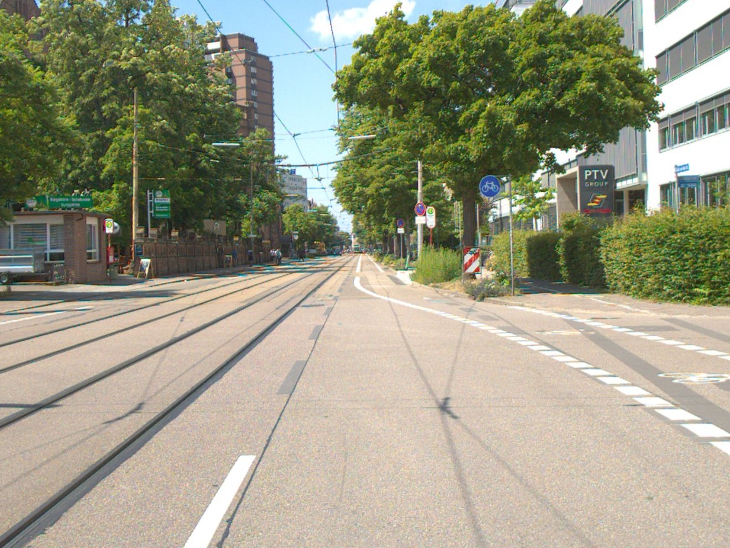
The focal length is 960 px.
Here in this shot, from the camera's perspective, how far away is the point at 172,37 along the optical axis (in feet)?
228

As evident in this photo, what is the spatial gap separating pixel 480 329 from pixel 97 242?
124 ft

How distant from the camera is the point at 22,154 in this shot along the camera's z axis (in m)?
38.6

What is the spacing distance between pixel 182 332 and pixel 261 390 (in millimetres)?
8602

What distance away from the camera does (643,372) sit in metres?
11.1

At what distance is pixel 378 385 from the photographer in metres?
10.6

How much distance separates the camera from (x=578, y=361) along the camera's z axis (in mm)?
12206

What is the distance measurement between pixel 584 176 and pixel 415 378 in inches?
1807

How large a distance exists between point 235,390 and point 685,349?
6369mm

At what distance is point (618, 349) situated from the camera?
13.6 metres

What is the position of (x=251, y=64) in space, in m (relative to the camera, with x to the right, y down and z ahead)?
(-2.43, -4.27, 20.22)

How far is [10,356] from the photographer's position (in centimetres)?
1475

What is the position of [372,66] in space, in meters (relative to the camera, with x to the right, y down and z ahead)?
(0.23, -6.65, 32.01)

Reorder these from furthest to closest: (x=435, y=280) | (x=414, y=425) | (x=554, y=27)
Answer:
(x=435, y=280), (x=554, y=27), (x=414, y=425)

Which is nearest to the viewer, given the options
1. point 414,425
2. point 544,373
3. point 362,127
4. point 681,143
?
point 414,425

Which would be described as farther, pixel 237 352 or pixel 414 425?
pixel 237 352

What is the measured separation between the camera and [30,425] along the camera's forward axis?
8.67 meters

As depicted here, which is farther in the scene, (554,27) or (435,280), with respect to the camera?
(435,280)

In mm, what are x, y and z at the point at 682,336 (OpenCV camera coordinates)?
(4922, 916, 15025)

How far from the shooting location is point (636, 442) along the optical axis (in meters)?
7.33

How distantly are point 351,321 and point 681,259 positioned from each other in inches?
300

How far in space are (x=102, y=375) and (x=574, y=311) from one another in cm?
1193

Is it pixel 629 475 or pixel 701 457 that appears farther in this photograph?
pixel 701 457
